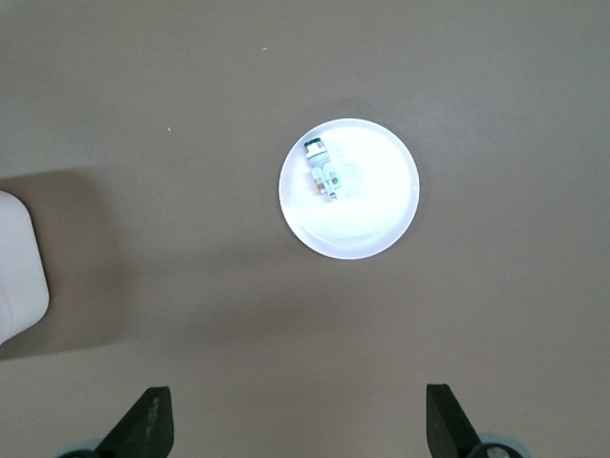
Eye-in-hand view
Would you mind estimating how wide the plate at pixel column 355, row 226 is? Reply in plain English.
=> 184 mm wide.
